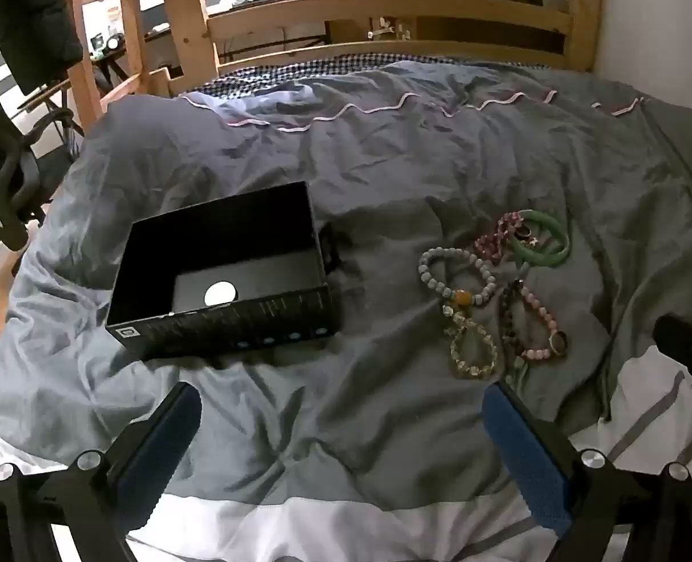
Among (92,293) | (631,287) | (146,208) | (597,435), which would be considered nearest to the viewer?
(597,435)

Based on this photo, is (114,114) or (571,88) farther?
(571,88)

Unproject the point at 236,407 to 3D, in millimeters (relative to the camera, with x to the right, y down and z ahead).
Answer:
(-78, 90, 230)

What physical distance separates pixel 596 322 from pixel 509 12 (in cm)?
87.6

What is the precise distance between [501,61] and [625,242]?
75.9 centimetres

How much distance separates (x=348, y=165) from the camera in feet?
1.254

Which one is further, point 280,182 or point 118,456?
point 280,182

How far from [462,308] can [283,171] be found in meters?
0.259

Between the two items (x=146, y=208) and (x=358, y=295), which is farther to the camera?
(x=146, y=208)

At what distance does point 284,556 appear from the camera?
0.158m

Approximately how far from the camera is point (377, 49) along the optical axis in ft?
2.456

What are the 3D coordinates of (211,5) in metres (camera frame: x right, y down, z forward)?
(-0.689, -1.432, 1.308)

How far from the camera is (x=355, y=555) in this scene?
161mm

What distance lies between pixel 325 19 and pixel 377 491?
2.999 feet

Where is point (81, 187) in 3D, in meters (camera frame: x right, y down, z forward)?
(-0.262, -0.095, 0.269)

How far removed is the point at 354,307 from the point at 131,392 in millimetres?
195

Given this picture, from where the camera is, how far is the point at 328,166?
0.382 m

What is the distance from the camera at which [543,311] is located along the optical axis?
0.268m

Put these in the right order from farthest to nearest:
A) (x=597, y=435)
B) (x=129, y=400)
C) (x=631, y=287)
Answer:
(x=631, y=287) > (x=129, y=400) > (x=597, y=435)

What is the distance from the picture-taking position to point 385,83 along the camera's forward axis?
51.8cm

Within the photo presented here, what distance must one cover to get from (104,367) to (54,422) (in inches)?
2.74

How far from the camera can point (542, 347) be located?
250mm

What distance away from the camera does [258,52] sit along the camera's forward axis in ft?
5.427
